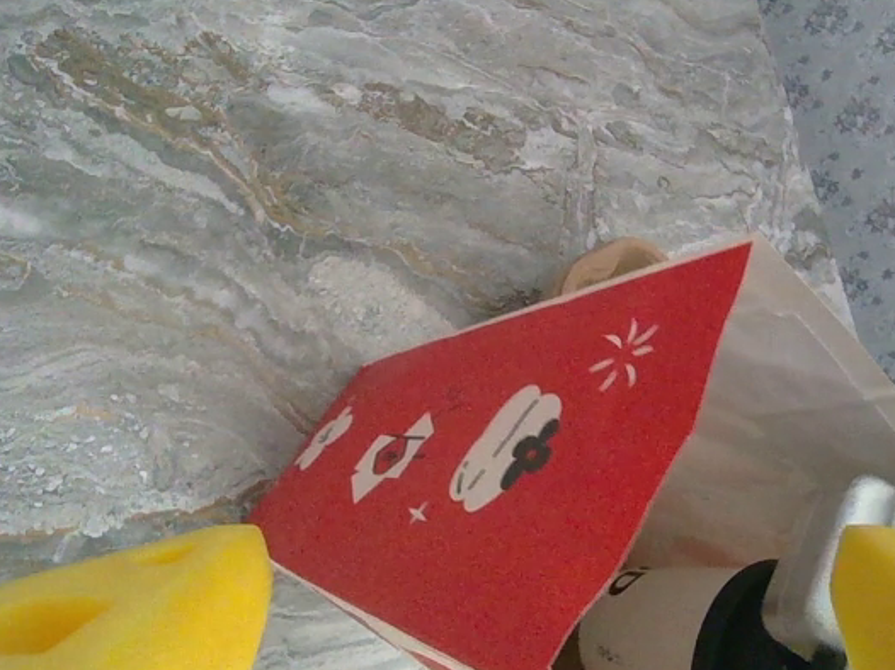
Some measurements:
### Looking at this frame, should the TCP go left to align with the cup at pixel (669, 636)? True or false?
false

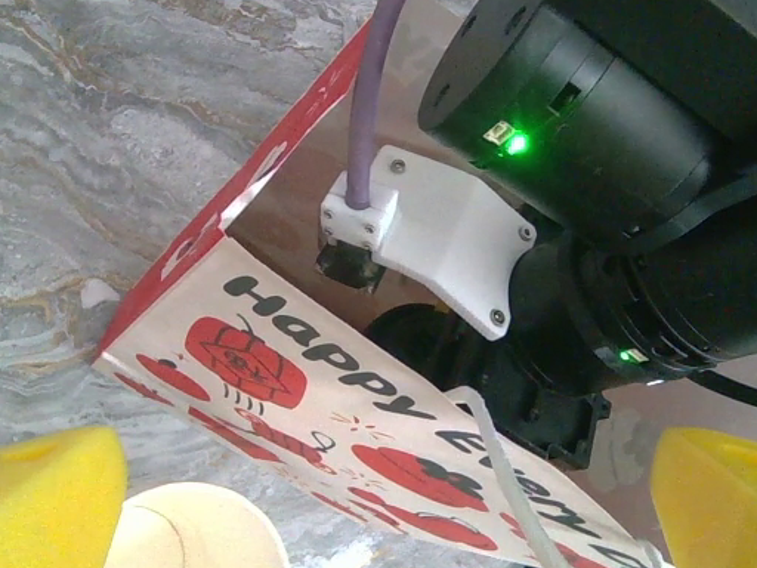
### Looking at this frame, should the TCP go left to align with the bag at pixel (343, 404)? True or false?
true

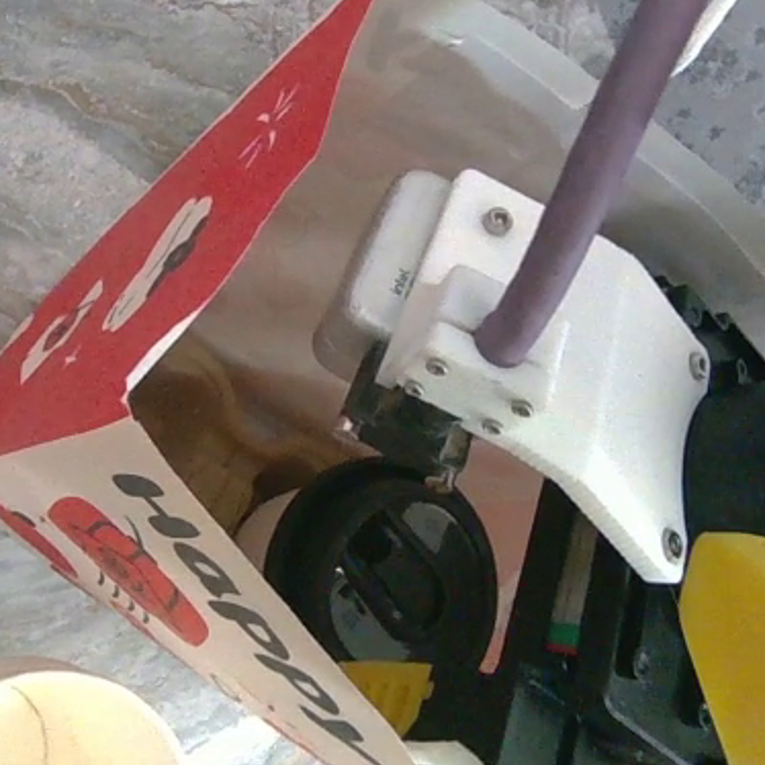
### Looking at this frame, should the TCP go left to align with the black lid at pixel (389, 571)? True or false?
false

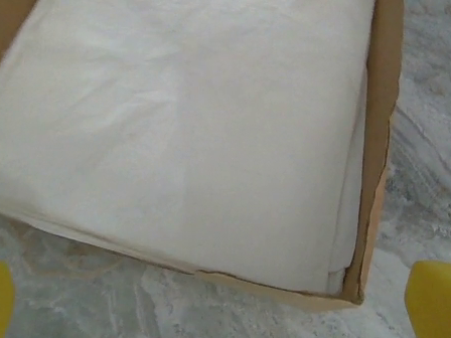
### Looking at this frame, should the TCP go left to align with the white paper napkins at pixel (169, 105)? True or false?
true

